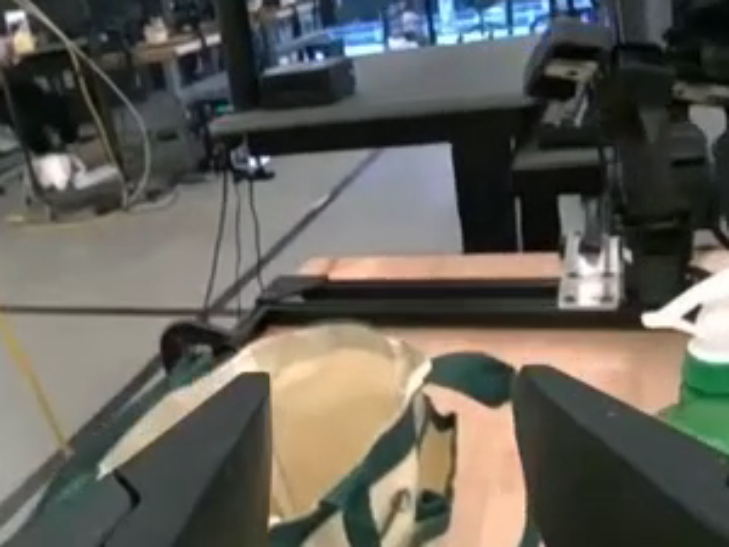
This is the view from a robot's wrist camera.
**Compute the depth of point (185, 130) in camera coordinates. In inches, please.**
195.2 inches

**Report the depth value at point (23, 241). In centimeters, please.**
417.2 centimeters

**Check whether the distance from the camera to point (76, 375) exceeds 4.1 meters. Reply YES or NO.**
NO

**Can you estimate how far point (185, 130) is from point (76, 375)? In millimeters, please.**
2643 millimeters

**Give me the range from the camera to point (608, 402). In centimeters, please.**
9.3 centimeters

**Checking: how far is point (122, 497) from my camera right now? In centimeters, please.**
6.9 centimeters

